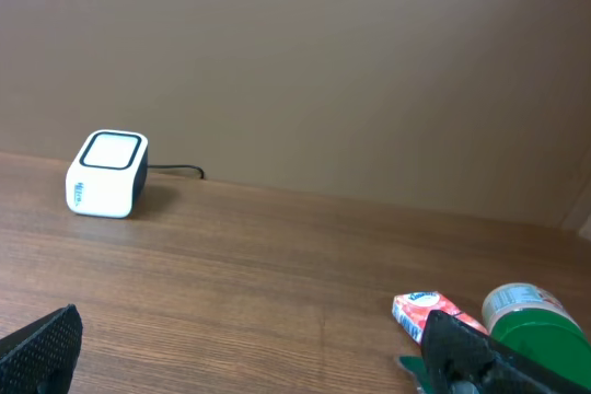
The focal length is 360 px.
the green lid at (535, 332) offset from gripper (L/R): right: 23.5 centimeters
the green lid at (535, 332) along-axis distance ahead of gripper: 14.8 centimeters
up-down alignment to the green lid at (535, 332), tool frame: down: 15.3 centimeters
